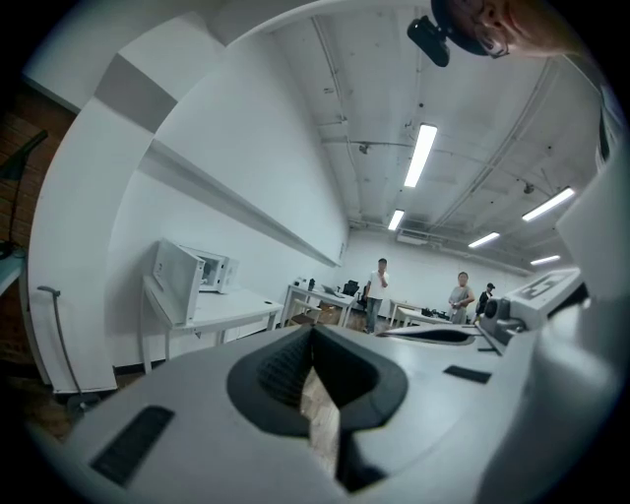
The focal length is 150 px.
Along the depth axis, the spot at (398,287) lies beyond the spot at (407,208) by 96 centimetres.
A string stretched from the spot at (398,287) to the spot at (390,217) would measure 230 centimetres.
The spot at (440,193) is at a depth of 250 centimetres.
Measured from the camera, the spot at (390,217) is 401 centimetres away.
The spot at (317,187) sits 222 centimetres from the camera.
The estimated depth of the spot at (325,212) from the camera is 269 centimetres.
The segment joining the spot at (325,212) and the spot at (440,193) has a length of 256 centimetres.
